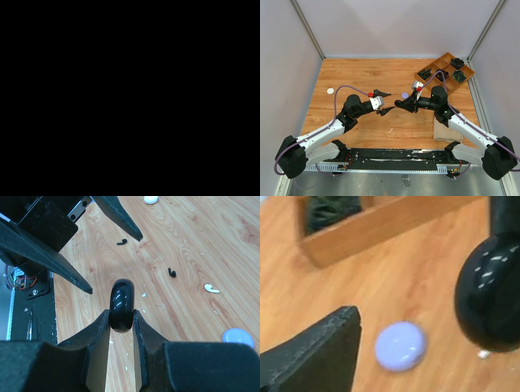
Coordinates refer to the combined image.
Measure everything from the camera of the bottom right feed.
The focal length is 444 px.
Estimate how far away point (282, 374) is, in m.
0.089
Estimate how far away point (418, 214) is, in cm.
52.6
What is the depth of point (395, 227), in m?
0.530
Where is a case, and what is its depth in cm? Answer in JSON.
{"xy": [497, 294], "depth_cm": 16.0}
